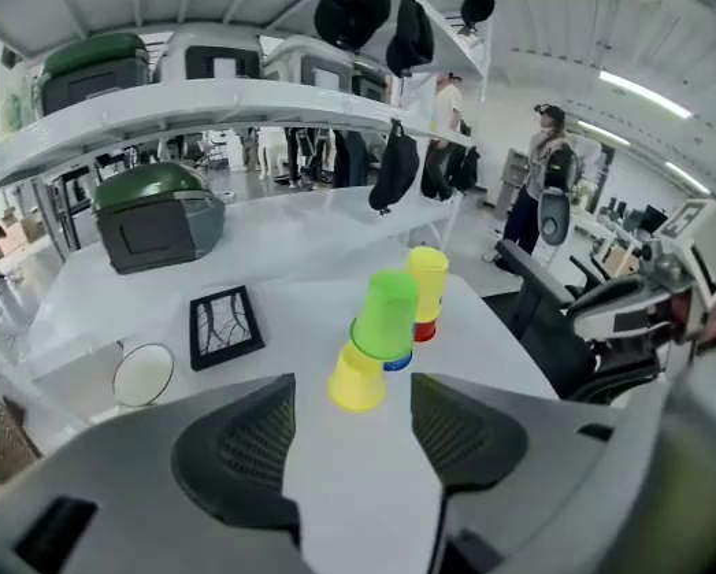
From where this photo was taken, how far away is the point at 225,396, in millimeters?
64

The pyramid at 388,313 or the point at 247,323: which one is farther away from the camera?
point at 247,323

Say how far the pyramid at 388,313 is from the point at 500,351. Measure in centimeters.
27.1

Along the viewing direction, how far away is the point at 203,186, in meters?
0.418

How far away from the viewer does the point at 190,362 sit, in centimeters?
24.0

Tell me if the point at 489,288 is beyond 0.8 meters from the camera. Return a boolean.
True

